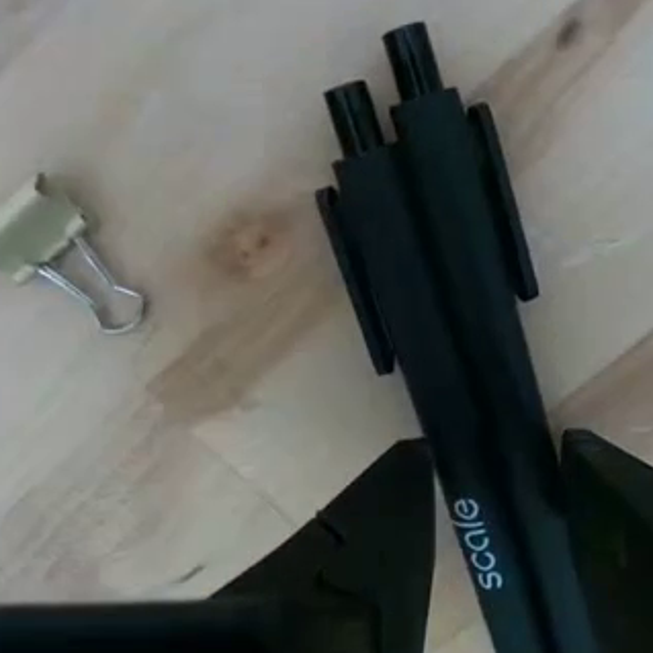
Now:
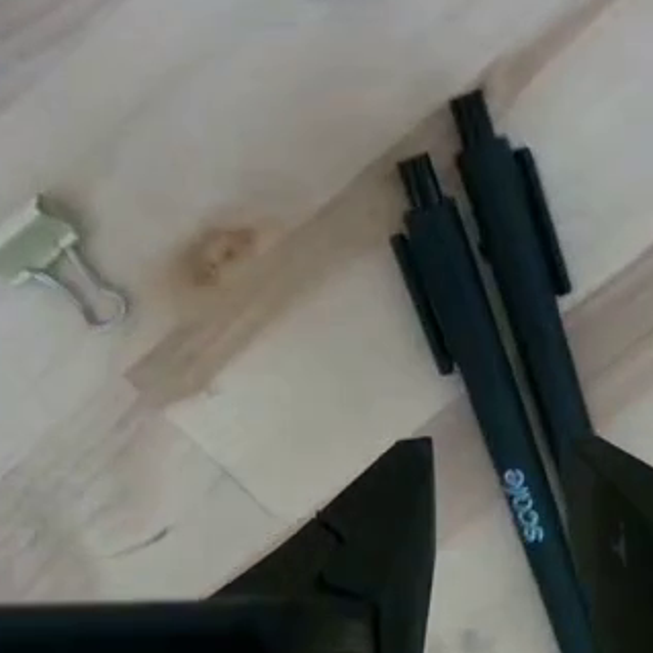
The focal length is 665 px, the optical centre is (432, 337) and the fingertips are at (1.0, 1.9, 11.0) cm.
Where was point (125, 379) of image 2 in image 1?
[148, 391]
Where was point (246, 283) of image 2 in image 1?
[283, 278]
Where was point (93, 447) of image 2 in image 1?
[114, 468]
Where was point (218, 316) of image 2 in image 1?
[251, 316]
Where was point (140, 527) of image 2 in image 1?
[169, 561]
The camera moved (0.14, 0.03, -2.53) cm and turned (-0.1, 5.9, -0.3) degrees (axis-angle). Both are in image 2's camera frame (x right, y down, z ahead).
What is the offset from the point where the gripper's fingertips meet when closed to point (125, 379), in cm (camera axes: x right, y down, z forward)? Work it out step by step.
In image 1: (148, 391)
Lens distortion: small
Without the rotation = (148, 391) rotated by (0.1, -5.9, 0.3) degrees = (63, 391)
Disparity in x = 63 − 125 = -62 px
Pixels from centre = 63 − 432 = -369 px
Depth = (focal length × move right − pixels from centre × move ahead) / disparity = (665 × 0.14 − (-369) × (-2.53)) / (-62) = (93.1 − 933.57) / (-62) = -840.47 / (-62) = 13.6 cm
Right of the camera = (x − centre x) × depth / focal length = (125 − 432) × 13.6 / 665 = -6.3 cm
Down from the camera = (y − centre y) × depth / focal length = (379 − 337) × 13.6 / 665 = 0.9 cm
Offset = (right, down, depth) − fingertips = (-6.3, 0.9, 13.6) − (1.0, 1.9, 11.0) = (-7.3, -1.0, 2.6) cm
Between the fingers? no
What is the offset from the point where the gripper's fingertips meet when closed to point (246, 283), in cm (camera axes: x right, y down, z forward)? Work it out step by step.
In image 1: (283, 278)
Lens distortion: small
Without the rotation = (283, 278) rotated by (0.1, -5.9, 0.3) degrees = (209, 274)
Disparity in x = 209 − 246 = -37 px
Pixels from centre = 209 − 432 = -223 px
Depth = (focal length × move right − pixels from centre × move ahead) / disparity = (665 × 0.14 − (-223) × (-2.53)) / (-37) = (93.1 − 564.19) / (-37) = -471.09 / (-37) = 12.7 cm
Right of the camera = (x − centre x) × depth / focal length = (246 − 432) × 12.7 / 665 = -3.6 cm
Down from the camera = (y − centre y) × depth / focal length = (283 − 337) × 12.7 / 665 = -1.0 cm
Offset = (right, down, depth) − fingertips = (-3.6, -1.0, 12.7) − (1.0, 1.9, 11.0) = (-4.6, -2.9, 1.7) cm
Between the fingers? no
